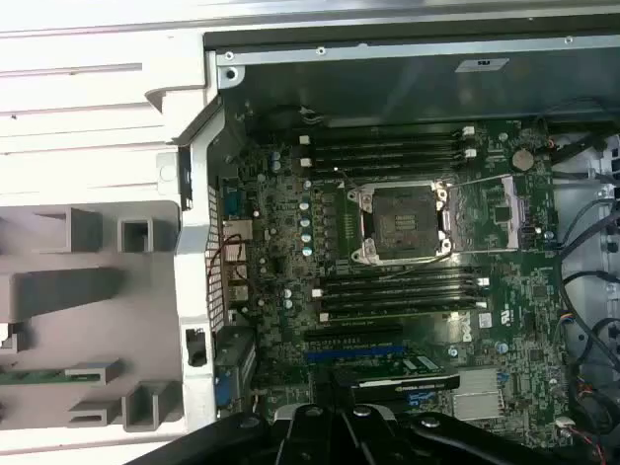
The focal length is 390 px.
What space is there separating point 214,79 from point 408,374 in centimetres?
24.0

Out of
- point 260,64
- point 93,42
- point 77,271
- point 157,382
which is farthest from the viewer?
point 93,42

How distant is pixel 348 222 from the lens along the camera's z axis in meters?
0.36

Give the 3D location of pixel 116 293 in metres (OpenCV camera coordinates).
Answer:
(-0.181, 0.057, 0.362)

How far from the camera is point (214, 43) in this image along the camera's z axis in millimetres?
211

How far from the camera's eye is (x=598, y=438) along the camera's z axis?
13.92 inches

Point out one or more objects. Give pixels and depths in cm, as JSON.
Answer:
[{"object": "socket", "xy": [402, 224], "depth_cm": 36.0}]

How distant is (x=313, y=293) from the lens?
339 millimetres

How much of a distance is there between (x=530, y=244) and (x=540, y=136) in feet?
0.34

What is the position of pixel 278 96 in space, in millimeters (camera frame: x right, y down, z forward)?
(-22, -96, 278)

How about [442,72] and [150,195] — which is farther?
[150,195]

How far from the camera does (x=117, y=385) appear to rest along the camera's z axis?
35.8cm

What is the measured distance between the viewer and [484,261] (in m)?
0.36

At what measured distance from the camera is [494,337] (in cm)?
36.1

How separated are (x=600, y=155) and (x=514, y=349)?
21.2 cm

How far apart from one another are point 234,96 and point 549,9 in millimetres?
349

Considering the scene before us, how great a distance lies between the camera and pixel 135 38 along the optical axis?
1.245 ft

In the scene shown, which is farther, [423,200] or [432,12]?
[432,12]
